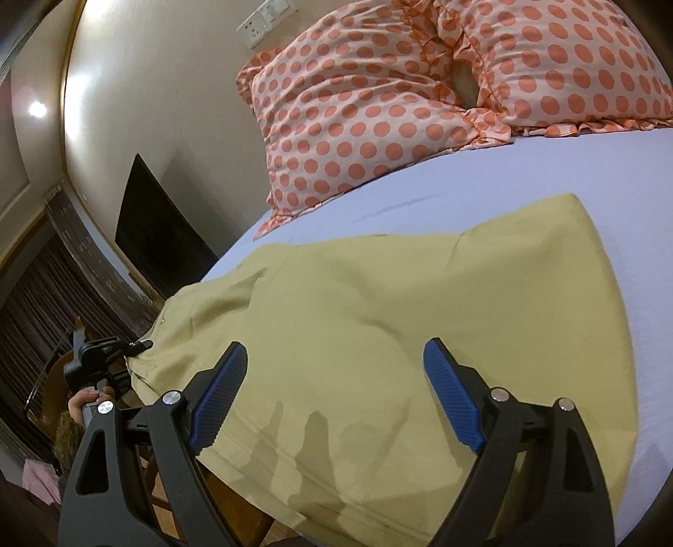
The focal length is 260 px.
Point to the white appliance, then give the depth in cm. No white appliance visible.
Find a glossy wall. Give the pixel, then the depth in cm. (168, 84), 60 cm
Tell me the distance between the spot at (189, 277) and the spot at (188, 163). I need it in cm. 54
